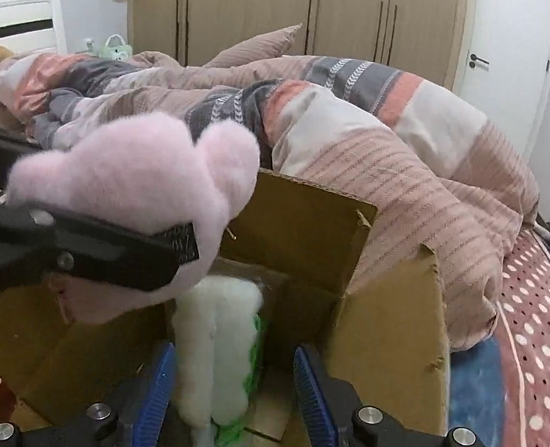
Judging by eye, point [3, 72] is 68.9 cm from the camera.
Along the camera's viewing axis, point [397, 372] is 11.4 cm out.
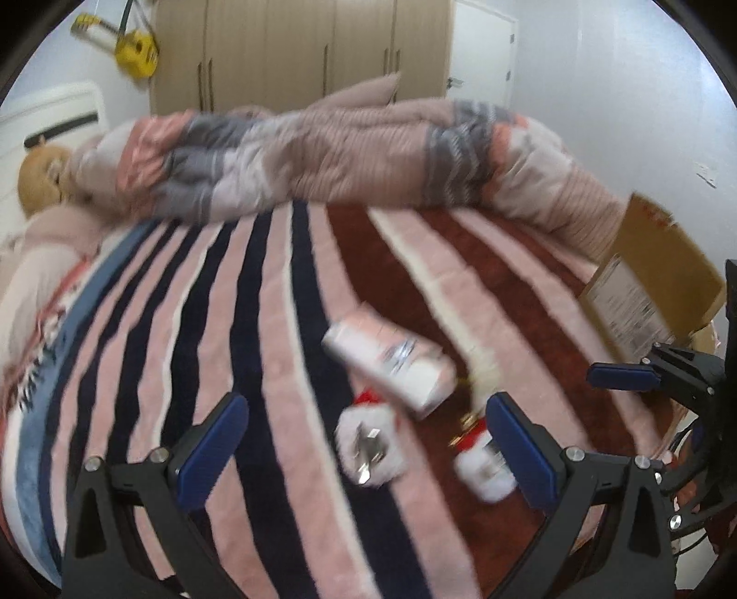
Judging by eye, point [155, 349] is 24.4 cm from the camera.
Along the camera's viewing axis, point [238, 87] is 129.0 cm out.
